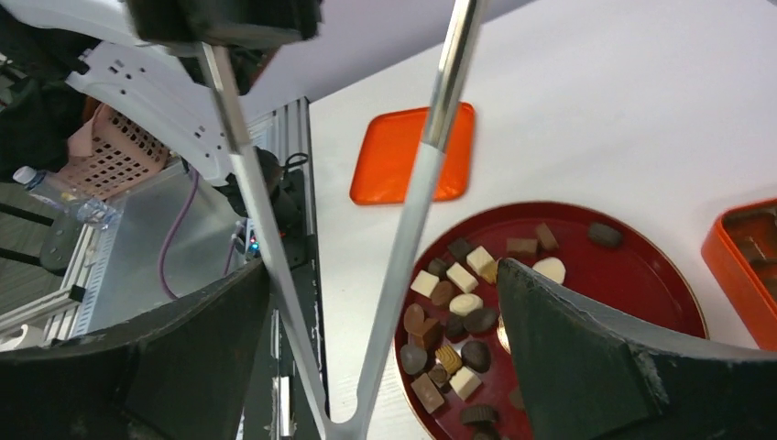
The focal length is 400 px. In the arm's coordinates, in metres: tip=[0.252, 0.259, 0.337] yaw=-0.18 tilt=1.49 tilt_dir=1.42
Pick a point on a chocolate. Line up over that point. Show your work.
Chocolate: at (476, 355)
Going straight down, the gripper lands at: (495, 406)
Gap right in the picture ≈ -0.011 m
Gap up in the picture ≈ 0.050 m
Picture right, in the arm's axes = (cos(yaw), sin(yaw)) = (cos(-0.18), sin(-0.18)) = (0.984, -0.179)
Picture up, in the arm's axes = (-sin(yaw), cos(yaw)) = (0.179, 0.984)
Move = gap right × picture right + gap up × picture up = -0.011 × (0.984, -0.179) + 0.050 × (0.179, 0.984) = (-0.002, 0.051) m
Goal = tip + move = (0.252, 0.259) + (-0.002, 0.051) = (0.250, 0.310) m
Distance to move = √((-0.002)² + 0.051²) = 0.051 m
Lined up before the move (within 0.02 m)? 0.051 ≥ 0.02, so no
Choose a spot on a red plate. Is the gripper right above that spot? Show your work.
Red plate: at (627, 277)
Going straight down, the gripper lands at: (495, 406)
Gap right in the picture ≈ 0.155 m
Gap up in the picture ≈ 0.116 m
Picture right, in the arm's axes = (cos(yaw), sin(yaw)) = (cos(-0.18), sin(-0.18)) = (0.984, -0.179)
Picture up, in the arm's axes = (-sin(yaw), cos(yaw)) = (0.179, 0.984)
Move = gap right × picture right + gap up × picture up = 0.155 × (0.984, -0.179) + 0.116 × (0.179, 0.984) = (0.173, 0.086) m
Goal = tip + move = (0.252, 0.259) + (0.173, 0.086) = (0.425, 0.345) m
Distance to move = √(0.173² + 0.086²) = 0.193 m
Lined up (within 0.02 m)? 0.193 ≥ 0.02, so no
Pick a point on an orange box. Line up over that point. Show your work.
Orange box: at (743, 234)
Going straight down, the gripper lands at: (495, 406)
Gap right in the picture ≈ 0.254 m
Gap up in the picture ≈ 0.128 m
Picture right, in the arm's axes = (cos(yaw), sin(yaw)) = (cos(-0.18), sin(-0.18)) = (0.984, -0.179)
Picture up, in the arm's axes = (-sin(yaw), cos(yaw)) = (0.179, 0.984)
Move = gap right × picture right + gap up × picture up = 0.254 × (0.984, -0.179) + 0.128 × (0.179, 0.984) = (0.273, 0.080) m
Goal = tip + move = (0.252, 0.259) + (0.273, 0.080) = (0.525, 0.339) m
Distance to move = √(0.273² + 0.080²) = 0.284 m
Lined up before the move (within 0.02 m)? 0.284 ≥ 0.02, so no
